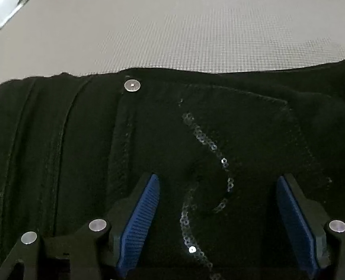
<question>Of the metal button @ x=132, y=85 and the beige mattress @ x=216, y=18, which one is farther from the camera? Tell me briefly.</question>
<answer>That would be the beige mattress.</answer>
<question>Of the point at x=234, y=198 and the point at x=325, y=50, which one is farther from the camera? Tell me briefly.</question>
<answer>That would be the point at x=325, y=50.</answer>
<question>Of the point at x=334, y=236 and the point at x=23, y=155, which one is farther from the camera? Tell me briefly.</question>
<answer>That would be the point at x=23, y=155.</answer>
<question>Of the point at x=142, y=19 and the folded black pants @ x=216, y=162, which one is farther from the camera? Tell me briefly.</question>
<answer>That would be the point at x=142, y=19.</answer>
